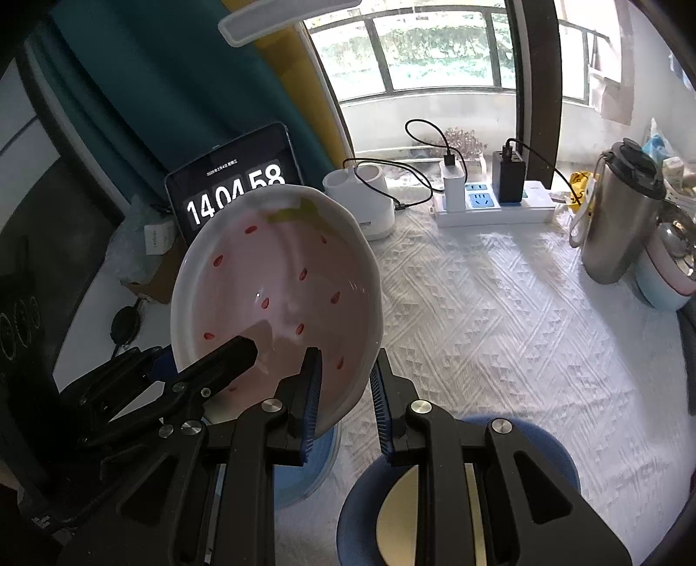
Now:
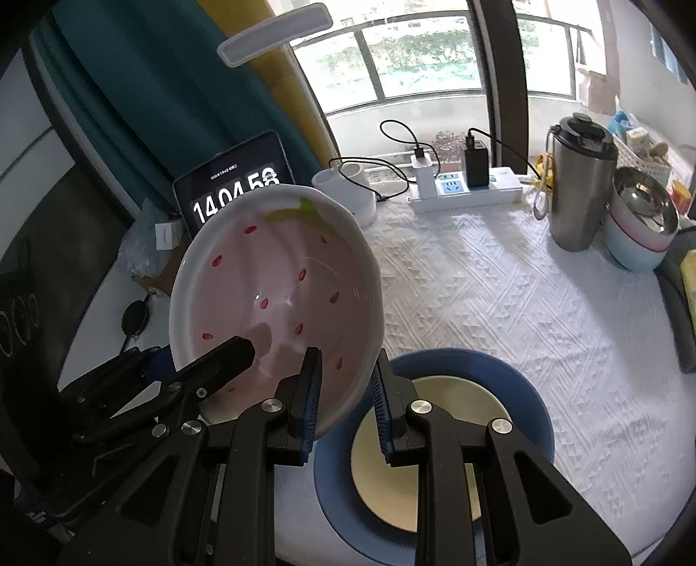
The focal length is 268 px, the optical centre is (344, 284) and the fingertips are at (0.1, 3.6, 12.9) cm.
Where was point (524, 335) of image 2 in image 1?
[553, 378]
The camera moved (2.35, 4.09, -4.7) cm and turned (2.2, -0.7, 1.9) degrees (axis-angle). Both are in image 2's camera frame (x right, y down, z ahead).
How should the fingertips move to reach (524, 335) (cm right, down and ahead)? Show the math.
Match in image 1: (553, 378)
Lens distortion: too large to triangulate
Depth by eye ≈ 23.6 cm
Right of the camera ≈ 19.2 cm
Down from the camera ≈ 5.4 cm
From the fingertips = (right, down, depth) − fingertips = (19.2, 5.4, 23.6) − (0.1, 3.6, 12.9) = (19.1, 1.8, 10.7) cm
Would closing now pinch that exact spot? no
